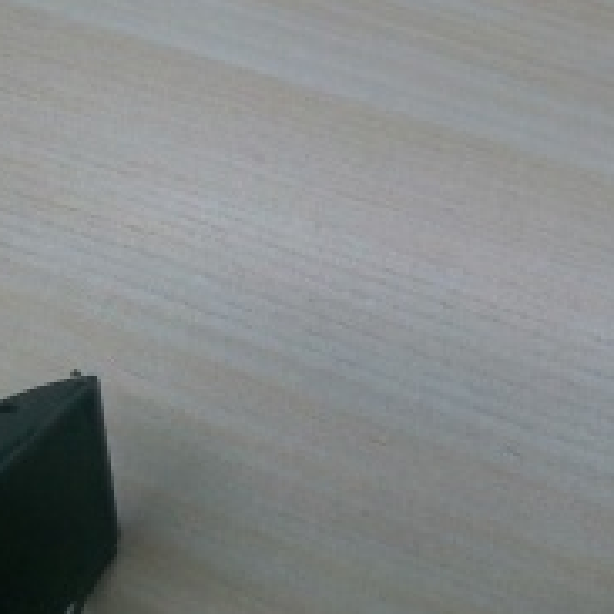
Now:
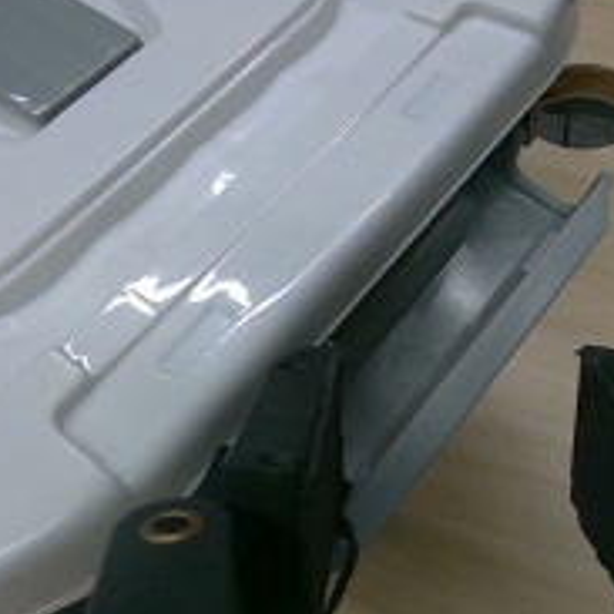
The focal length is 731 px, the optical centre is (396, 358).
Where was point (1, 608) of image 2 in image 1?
out of view
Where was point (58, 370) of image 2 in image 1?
out of view
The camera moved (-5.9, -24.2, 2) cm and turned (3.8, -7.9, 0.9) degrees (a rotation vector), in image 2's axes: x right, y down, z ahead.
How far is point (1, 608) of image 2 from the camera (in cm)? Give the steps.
Match in image 1: out of view, so can't triangulate
Depth by eye ≈ 7.7 cm
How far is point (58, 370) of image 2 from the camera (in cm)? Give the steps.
Match in image 1: out of view, so can't triangulate
Depth by eye ≈ 8.8 cm
